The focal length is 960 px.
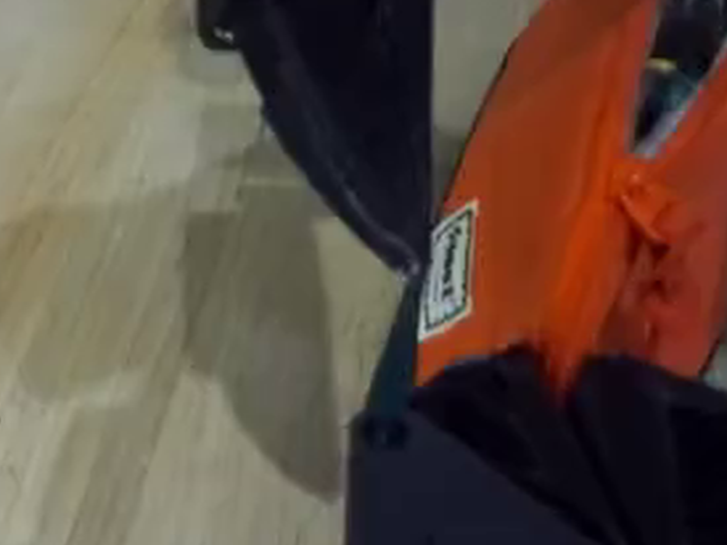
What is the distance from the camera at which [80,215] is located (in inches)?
12.29

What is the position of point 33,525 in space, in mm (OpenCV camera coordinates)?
(-86, 66, 246)

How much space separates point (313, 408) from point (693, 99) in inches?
5.18

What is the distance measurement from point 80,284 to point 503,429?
0.171 m

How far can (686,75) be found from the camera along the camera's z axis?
0.710ft

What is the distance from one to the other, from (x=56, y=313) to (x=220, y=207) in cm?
6.5

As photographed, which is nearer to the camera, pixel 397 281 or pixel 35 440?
pixel 35 440

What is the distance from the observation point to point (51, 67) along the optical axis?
1.167 feet

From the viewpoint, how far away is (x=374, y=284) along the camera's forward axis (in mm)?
306

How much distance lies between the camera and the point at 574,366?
189mm

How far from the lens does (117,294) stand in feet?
0.964

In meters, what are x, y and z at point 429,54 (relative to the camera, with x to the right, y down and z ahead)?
(0.012, -0.039, 0.174)

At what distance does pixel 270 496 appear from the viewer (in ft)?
0.844

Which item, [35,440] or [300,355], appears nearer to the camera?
[35,440]

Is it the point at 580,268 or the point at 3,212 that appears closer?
the point at 580,268

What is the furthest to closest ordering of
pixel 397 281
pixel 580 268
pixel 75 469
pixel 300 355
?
pixel 397 281, pixel 300 355, pixel 75 469, pixel 580 268

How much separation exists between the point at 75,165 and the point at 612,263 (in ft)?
0.655

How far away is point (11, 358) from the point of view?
277mm

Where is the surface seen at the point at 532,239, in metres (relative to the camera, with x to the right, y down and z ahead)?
(0.036, -0.007, 0.207)

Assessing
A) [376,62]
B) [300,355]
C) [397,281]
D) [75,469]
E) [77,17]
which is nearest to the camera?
[376,62]

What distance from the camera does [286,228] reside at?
317 millimetres

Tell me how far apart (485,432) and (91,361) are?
0.490 feet
